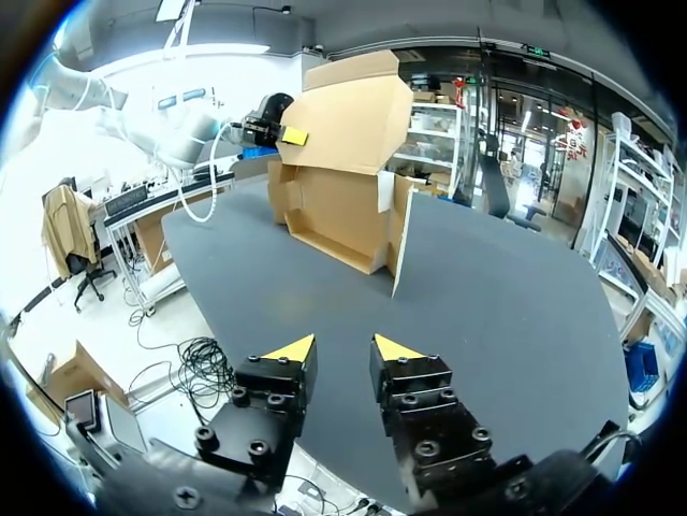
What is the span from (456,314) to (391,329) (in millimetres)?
87

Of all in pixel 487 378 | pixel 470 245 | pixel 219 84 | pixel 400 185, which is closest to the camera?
pixel 487 378

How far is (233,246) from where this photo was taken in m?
0.380

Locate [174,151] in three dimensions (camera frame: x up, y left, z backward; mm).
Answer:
(236, 377, -348)

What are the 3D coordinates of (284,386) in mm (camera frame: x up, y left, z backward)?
(-47, 22, -71)

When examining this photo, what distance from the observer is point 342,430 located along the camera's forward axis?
13.4 centimetres

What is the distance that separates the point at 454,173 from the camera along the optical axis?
2302 millimetres

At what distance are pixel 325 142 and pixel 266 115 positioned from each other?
15.4cm

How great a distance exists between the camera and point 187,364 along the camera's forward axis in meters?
0.830

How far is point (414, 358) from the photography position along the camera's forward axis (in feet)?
0.281

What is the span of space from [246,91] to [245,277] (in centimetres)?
255.7

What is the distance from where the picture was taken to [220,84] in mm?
1437

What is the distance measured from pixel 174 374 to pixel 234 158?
93.70 inches

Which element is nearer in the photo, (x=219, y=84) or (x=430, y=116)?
(x=219, y=84)

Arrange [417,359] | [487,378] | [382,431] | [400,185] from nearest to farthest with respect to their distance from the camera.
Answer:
[417,359] → [382,431] → [487,378] → [400,185]

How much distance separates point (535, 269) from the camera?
1.056 ft

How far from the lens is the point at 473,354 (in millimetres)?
189

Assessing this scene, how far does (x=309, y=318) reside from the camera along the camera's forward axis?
0.784ft

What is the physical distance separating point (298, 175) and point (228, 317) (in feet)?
0.910

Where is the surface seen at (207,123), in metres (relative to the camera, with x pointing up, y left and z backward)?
(0.302, 0.308, -0.368)

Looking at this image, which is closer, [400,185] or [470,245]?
[400,185]

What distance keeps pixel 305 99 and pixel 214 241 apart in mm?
318

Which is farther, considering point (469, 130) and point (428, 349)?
point (469, 130)
